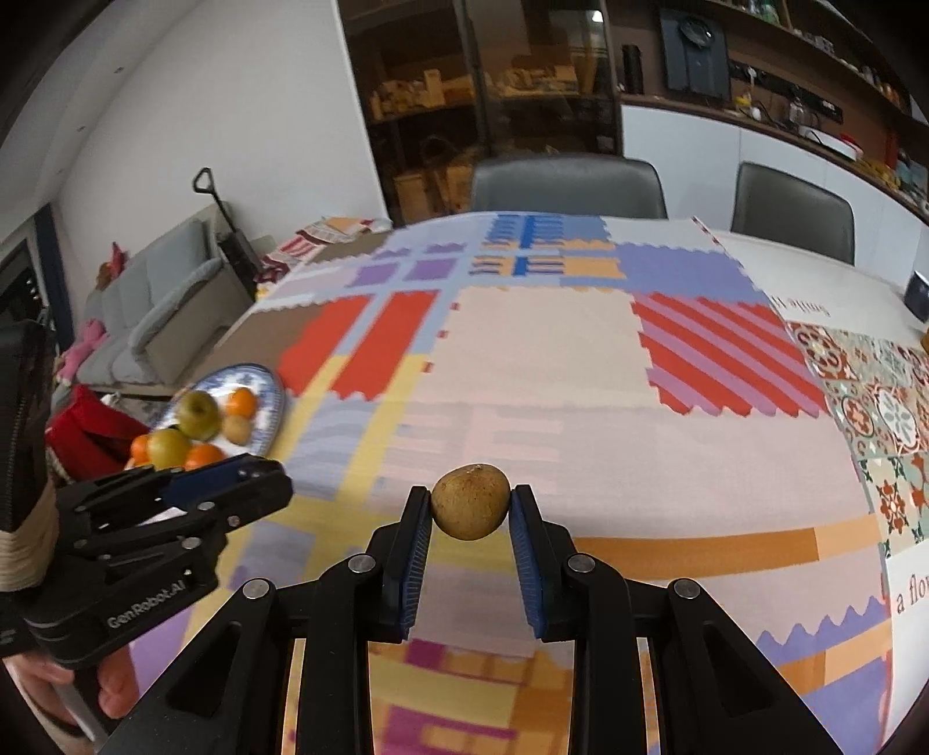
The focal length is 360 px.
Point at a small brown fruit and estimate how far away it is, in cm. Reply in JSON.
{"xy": [471, 509], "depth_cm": 10.7}
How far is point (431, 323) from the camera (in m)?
0.357
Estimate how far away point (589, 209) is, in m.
0.557
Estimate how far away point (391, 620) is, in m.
0.062
